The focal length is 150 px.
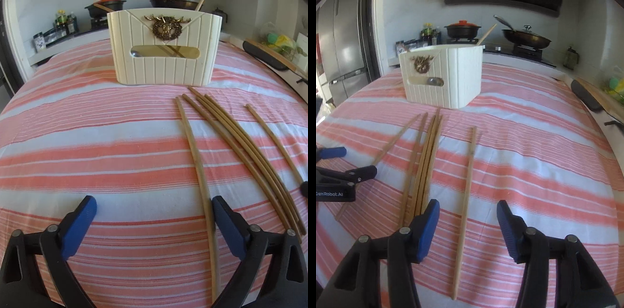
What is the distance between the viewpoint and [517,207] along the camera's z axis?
146 millimetres

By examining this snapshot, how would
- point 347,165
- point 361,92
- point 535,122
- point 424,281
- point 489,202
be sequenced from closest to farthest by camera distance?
point 424,281, point 489,202, point 347,165, point 535,122, point 361,92

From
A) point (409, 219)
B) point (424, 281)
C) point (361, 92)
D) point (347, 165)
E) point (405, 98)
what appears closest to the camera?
point (424, 281)

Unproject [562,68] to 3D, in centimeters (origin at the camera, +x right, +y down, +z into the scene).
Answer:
(59.9, -57.3, 68.4)

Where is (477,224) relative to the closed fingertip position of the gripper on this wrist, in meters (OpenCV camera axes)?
(0.009, 0.026, 0.008)

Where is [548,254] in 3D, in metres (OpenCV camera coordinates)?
(0.040, 0.049, 0.052)

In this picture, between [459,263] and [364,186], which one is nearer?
[459,263]

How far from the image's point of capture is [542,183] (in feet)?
0.55

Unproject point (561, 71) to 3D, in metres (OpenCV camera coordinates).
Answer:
(0.444, -0.410, 0.526)

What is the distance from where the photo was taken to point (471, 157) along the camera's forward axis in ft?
0.65

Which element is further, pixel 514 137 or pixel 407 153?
pixel 514 137

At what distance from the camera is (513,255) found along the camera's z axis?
67mm

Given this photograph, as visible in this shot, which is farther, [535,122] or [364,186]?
[535,122]

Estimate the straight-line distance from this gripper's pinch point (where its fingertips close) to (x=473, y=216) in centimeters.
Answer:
2.5

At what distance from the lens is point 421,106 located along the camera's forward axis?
29.1 centimetres

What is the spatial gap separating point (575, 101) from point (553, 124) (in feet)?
0.88

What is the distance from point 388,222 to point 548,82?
666 millimetres

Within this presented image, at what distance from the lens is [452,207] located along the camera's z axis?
0.15m

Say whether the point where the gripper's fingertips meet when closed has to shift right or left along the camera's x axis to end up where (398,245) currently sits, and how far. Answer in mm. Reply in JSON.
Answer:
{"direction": "left", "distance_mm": 37}

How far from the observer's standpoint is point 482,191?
0.530 feet

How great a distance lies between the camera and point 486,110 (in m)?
0.28

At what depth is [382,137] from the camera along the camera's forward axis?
0.735 ft

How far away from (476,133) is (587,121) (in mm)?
332

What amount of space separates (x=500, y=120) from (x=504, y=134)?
4.1 cm

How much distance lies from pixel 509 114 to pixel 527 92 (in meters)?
0.15

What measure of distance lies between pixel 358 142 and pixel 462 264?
0.26m

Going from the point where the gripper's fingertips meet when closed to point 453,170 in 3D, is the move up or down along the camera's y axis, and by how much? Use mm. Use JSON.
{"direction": "up", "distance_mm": 24}
